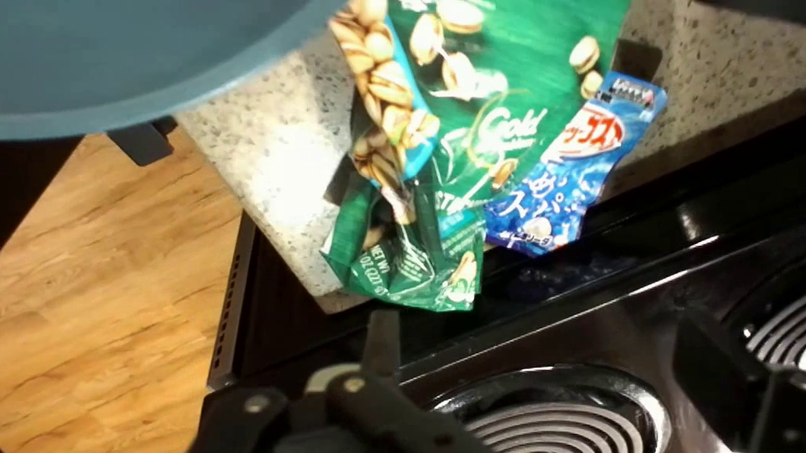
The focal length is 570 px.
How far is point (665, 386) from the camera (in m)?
0.393
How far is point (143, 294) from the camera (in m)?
1.402
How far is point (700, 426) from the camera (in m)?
0.433
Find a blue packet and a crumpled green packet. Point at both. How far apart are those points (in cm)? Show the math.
Blue packet: pixel (578, 168), depth ≈ 31.8 cm
Crumpled green packet: pixel (511, 87), depth ≈ 26.4 cm
Difference across the image ≈ 5.2 cm
Depth difference = 31.8 − 26.4 = 5.4 cm
Total distance = √(difference across the image² + depth difference²) = √(5.2² + 5.4²) = 7.5 cm
